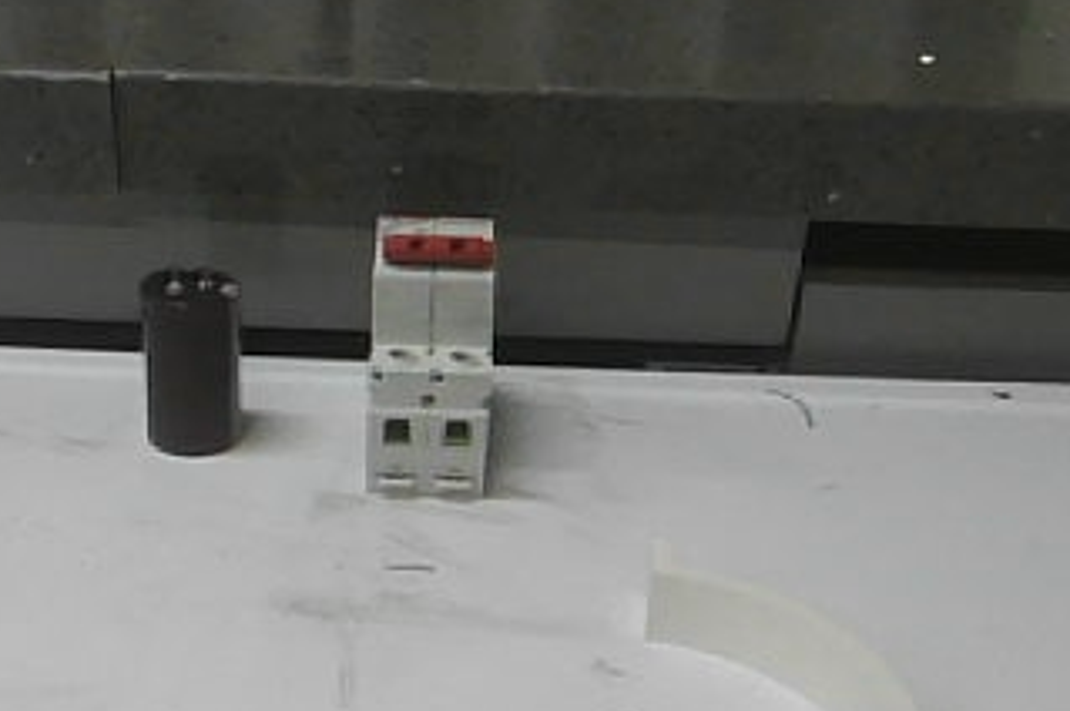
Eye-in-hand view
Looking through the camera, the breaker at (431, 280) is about 47.3 centimeters away.
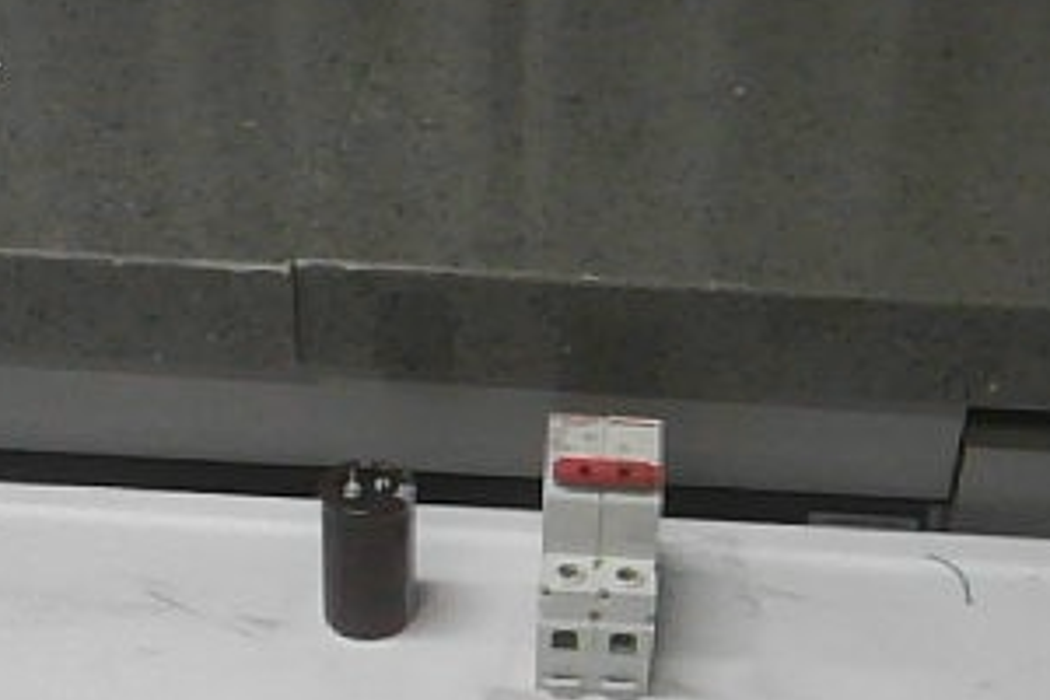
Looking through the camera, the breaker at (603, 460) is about 51.1 centimeters away.
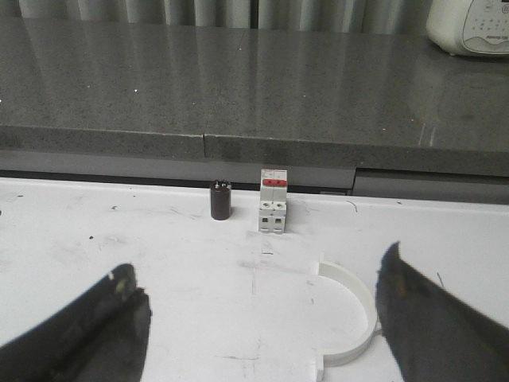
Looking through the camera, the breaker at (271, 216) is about 51.9 centimeters away.
